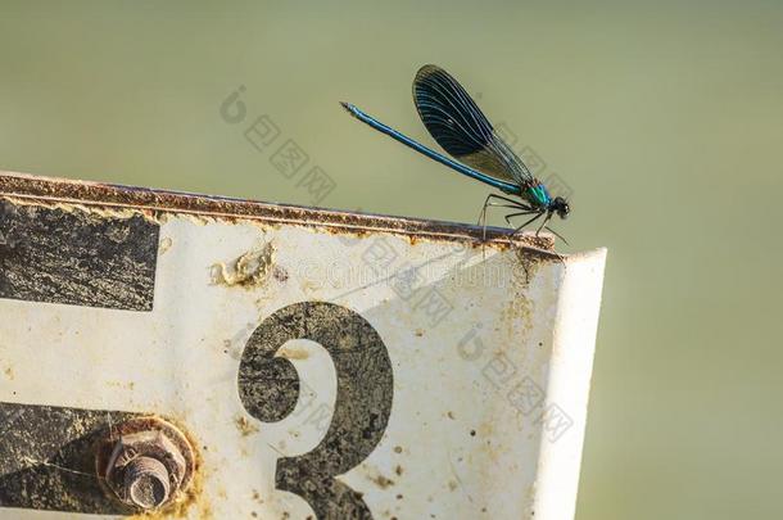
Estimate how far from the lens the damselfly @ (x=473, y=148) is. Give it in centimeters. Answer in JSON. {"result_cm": 35.3}
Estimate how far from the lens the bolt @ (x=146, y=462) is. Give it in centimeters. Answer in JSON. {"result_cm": 26.9}
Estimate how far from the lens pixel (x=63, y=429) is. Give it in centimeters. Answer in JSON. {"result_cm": 27.4}
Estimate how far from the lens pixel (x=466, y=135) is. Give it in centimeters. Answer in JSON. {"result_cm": 35.3}
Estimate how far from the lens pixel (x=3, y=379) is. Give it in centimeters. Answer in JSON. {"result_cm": 27.3}
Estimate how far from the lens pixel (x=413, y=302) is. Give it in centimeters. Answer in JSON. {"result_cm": 27.5}
